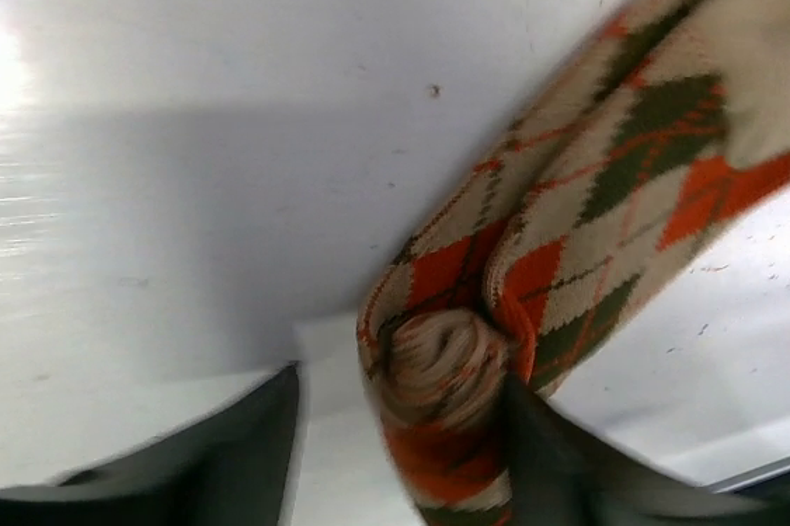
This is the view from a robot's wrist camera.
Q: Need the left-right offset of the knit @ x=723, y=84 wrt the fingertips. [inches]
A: Just about 3.0 in to the right.
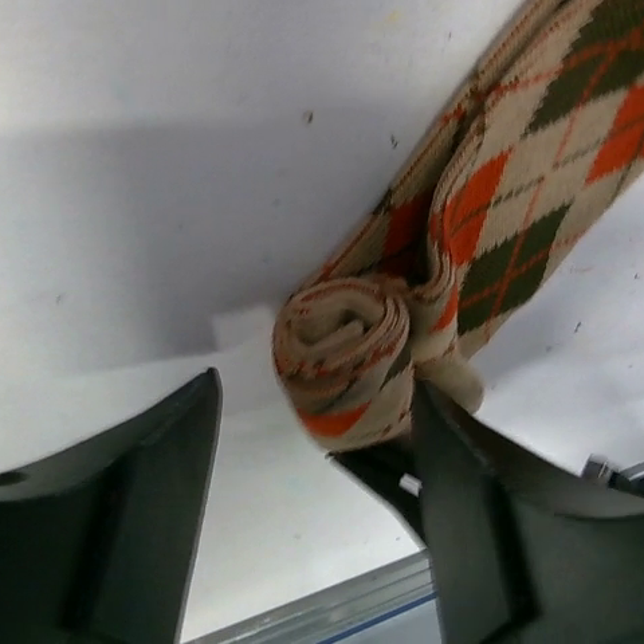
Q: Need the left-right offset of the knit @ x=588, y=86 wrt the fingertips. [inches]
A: Just about 3.0 in to the right.
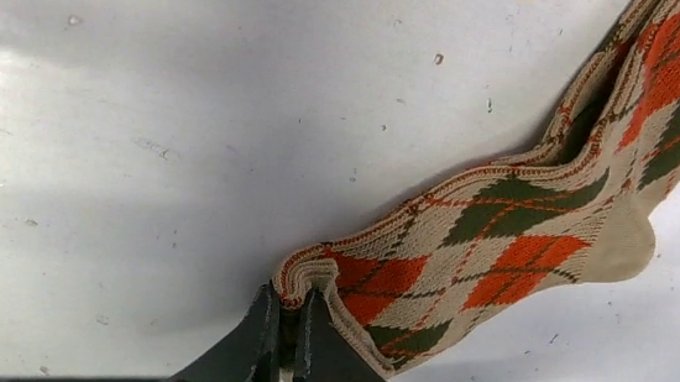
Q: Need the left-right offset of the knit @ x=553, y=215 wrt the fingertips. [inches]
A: Just about 3.5 in to the right.
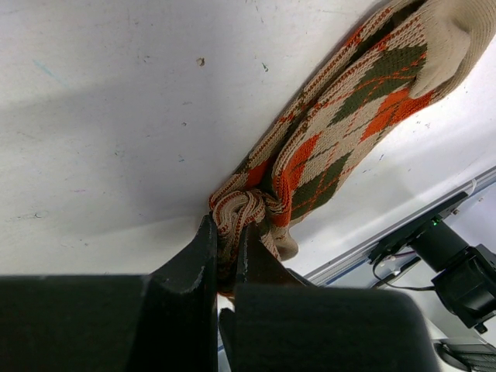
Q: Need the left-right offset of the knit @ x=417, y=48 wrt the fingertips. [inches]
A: Just about 2.9 in to the right.
